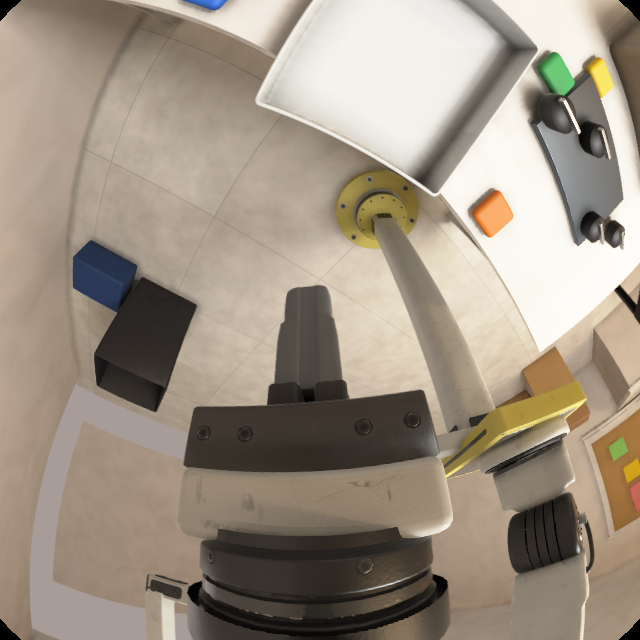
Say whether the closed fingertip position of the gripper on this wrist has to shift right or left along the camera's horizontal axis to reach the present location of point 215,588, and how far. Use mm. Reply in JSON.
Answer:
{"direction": "left", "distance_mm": 17}

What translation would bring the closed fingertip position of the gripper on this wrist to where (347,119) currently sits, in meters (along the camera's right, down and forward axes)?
(0.036, -0.213, 0.104)

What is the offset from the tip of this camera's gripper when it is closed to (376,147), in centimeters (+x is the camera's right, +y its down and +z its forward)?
(7.1, -19.1, 12.8)

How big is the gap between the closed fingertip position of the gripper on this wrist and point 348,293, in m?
1.274

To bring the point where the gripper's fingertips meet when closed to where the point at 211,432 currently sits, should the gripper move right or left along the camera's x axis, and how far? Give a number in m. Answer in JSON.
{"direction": "left", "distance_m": 0.025}

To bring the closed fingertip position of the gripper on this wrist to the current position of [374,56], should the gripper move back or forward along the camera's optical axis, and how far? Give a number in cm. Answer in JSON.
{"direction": "forward", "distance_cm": 4.7}

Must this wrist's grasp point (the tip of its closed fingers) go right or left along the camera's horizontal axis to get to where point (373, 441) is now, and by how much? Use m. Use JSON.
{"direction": "right", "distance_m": 0.019}

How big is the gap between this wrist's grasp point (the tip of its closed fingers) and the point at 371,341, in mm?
1589

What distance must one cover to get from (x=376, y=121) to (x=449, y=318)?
17.19 inches

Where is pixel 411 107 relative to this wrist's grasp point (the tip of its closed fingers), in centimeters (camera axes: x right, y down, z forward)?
(10.9, -23.1, 8.9)

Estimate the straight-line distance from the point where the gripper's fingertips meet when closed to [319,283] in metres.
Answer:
1.217

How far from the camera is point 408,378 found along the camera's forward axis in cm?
203.3

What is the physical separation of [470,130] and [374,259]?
3.398ft

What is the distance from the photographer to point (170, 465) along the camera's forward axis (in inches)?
147.19

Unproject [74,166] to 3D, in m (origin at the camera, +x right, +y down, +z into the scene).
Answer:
(-1.143, -0.715, 0.692)

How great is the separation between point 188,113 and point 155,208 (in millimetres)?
461

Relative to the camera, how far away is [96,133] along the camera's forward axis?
2.127 feet

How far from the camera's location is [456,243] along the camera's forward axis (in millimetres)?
1172

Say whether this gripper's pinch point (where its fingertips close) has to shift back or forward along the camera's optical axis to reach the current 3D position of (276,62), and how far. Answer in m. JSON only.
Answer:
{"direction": "forward", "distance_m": 0.026}

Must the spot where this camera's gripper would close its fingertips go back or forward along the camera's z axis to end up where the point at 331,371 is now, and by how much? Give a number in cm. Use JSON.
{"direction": "back", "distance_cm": 4.2}
